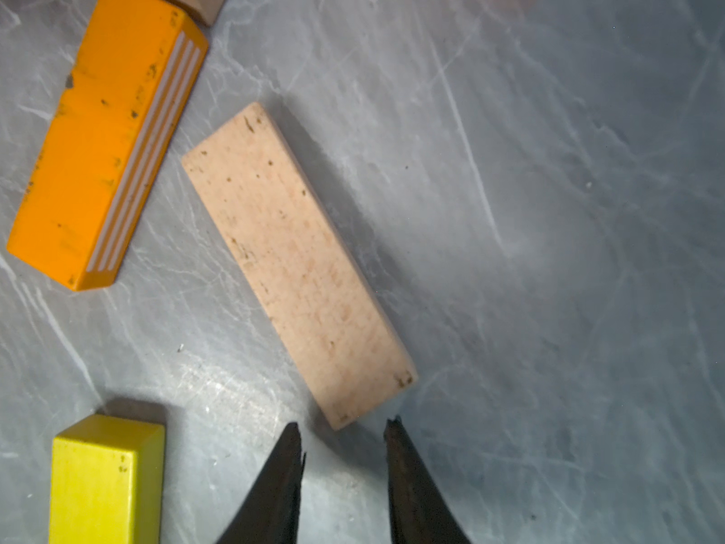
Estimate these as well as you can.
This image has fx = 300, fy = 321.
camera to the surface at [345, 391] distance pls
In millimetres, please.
90 millimetres, roughly.
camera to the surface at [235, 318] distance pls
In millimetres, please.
104 millimetres, roughly.
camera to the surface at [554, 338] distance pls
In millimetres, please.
102 millimetres, roughly.
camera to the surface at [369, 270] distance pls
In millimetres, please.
101 millimetres, roughly.
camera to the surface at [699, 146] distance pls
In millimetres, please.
97 millimetres, roughly.
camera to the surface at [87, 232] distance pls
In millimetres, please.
90 millimetres, roughly.
